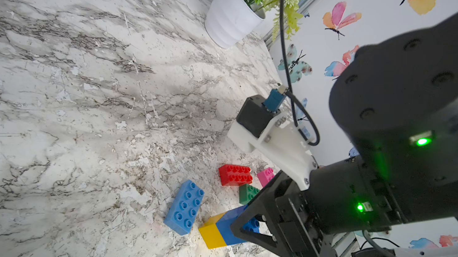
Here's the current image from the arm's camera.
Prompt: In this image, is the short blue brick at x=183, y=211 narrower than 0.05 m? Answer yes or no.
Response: yes

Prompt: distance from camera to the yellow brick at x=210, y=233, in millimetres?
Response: 283 mm

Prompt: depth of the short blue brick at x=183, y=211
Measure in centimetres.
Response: 27.2 cm

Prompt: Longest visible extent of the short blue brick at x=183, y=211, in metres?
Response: 0.065 m

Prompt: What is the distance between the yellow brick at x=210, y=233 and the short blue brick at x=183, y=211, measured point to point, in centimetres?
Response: 4.7 cm

